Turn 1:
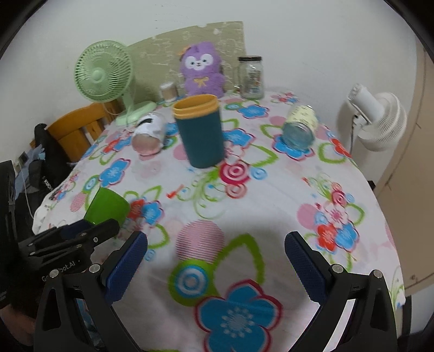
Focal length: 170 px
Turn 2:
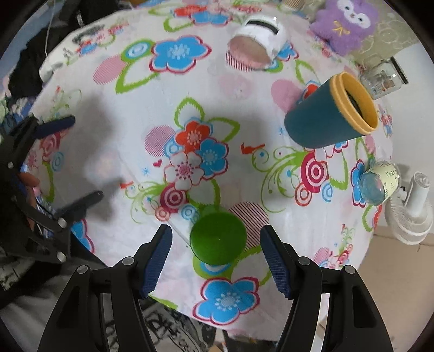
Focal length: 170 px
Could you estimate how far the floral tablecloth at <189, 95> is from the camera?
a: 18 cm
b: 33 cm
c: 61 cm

a

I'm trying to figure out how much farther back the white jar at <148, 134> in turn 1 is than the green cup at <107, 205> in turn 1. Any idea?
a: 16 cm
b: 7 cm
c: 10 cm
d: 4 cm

c

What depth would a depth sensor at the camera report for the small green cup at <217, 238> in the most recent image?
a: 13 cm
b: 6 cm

a

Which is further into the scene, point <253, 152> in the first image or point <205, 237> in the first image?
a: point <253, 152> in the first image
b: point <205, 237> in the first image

a

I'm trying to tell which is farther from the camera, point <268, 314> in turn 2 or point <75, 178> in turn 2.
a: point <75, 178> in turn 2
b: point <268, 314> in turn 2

b

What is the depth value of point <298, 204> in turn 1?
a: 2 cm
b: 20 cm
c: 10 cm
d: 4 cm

b

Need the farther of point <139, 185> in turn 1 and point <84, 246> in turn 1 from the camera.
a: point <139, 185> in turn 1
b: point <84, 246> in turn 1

a

